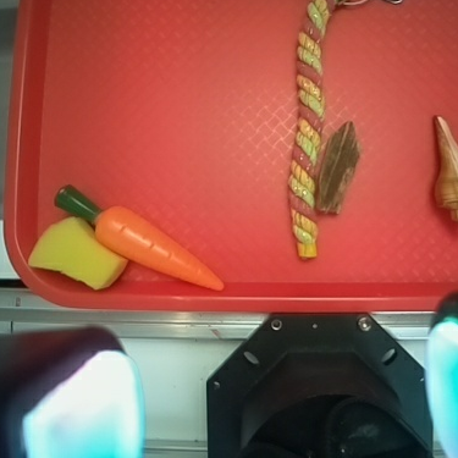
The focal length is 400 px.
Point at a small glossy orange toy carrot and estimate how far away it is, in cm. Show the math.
Location: (154, 246)
Endpoints: (54, 197), (221, 280)
Size in the image = sqrt((221 - 54)**2 + (280 - 197)**2) = 186 px
Physical size ~ 12.6 cm
Depth = focal length * physical size / size in the image = 400 * 12.6 / 186 = 27.1 cm
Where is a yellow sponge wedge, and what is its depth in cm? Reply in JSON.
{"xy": [75, 255], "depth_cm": 26.1}
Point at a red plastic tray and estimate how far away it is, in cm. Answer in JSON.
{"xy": [161, 59], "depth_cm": 29.6}
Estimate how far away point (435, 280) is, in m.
0.292
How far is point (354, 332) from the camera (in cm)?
27.8
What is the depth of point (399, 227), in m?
0.293
